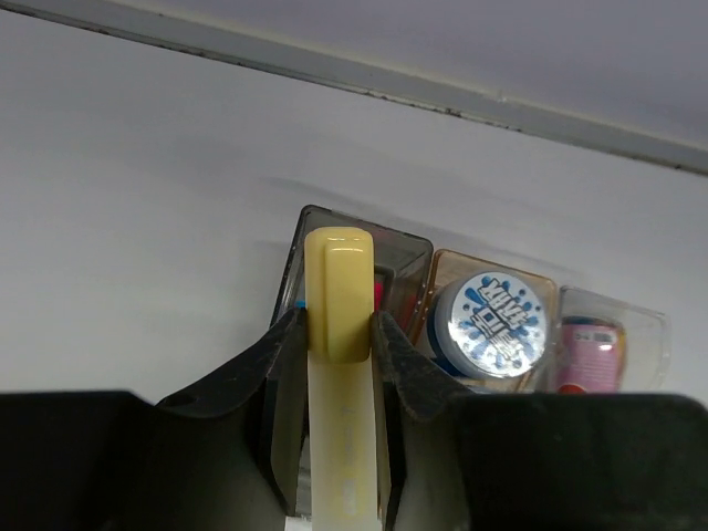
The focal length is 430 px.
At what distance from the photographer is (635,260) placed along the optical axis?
36.1cm

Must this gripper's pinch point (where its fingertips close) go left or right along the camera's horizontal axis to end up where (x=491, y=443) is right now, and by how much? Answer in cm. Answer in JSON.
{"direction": "right", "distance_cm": 1.6}

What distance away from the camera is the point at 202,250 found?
29.4 centimetres

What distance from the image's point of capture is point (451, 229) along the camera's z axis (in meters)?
0.335

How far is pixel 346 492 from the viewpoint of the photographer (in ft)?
0.490

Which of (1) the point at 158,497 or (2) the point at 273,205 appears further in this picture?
(2) the point at 273,205

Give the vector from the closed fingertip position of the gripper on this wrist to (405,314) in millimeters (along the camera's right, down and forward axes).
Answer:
(36, 10, 118)

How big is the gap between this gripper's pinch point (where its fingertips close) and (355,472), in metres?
0.053

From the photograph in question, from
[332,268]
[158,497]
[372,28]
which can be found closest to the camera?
[158,497]

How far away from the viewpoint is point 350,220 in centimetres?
25.3

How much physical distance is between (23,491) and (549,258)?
36.3 centimetres

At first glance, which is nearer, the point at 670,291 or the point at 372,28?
the point at 372,28

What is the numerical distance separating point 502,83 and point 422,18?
95 mm

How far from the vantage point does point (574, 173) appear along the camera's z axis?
371mm

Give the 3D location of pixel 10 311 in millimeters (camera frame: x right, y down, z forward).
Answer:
(-213, 24, 263)

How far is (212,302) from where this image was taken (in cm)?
28.8

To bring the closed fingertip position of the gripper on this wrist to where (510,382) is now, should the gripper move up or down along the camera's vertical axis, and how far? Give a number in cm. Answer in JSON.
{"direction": "down", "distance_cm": 4.6}

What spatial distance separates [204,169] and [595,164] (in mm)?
327

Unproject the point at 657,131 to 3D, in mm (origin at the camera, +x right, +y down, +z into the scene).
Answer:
(279, -130, 397)

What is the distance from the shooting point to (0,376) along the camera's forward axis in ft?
0.834

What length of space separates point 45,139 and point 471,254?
312 millimetres

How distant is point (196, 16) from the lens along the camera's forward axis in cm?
33.7

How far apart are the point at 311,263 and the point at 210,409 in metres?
0.080

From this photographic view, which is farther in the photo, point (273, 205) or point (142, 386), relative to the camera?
point (273, 205)

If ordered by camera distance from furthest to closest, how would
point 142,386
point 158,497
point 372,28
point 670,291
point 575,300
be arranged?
point 670,291 > point 372,28 > point 575,300 > point 142,386 > point 158,497

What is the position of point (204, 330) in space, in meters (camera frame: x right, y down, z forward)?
(-0.100, 0.038, 0.283)

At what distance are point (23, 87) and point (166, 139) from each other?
0.327ft
